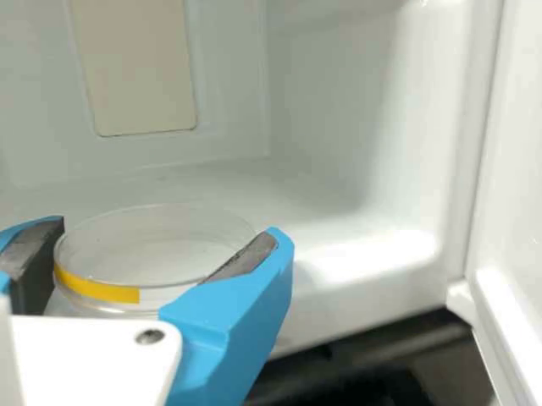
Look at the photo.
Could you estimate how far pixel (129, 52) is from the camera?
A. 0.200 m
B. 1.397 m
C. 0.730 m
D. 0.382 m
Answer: D. 0.382 m
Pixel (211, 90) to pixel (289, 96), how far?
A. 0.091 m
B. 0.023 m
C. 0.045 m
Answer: A. 0.091 m
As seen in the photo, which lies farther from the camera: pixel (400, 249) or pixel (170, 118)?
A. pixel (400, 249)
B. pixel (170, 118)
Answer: B. pixel (170, 118)
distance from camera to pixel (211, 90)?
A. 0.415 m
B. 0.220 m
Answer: A. 0.415 m
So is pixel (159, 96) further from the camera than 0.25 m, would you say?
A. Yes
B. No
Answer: A. Yes
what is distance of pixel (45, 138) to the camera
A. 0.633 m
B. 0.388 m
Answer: B. 0.388 m
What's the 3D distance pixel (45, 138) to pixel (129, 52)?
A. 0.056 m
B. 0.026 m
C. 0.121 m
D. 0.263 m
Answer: C. 0.121 m
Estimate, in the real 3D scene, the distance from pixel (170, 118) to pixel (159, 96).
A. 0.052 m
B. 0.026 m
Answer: B. 0.026 m
